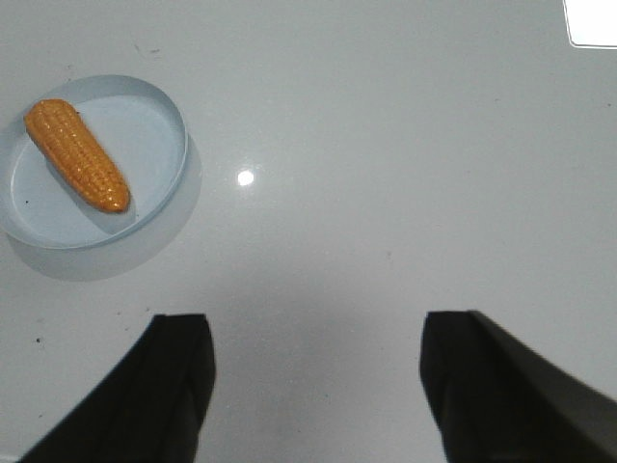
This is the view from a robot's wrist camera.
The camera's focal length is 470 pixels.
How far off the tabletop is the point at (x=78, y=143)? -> 1.5 in
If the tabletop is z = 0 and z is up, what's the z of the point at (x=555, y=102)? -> 0.0 in
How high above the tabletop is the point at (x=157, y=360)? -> 10.9 in
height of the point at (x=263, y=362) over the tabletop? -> 0.0 in
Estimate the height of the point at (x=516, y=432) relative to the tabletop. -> 11.2 in
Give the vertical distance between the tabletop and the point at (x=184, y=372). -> 10.9 in
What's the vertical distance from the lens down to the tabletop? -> 14.6 in
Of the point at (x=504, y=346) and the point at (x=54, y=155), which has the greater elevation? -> The point at (x=504, y=346)
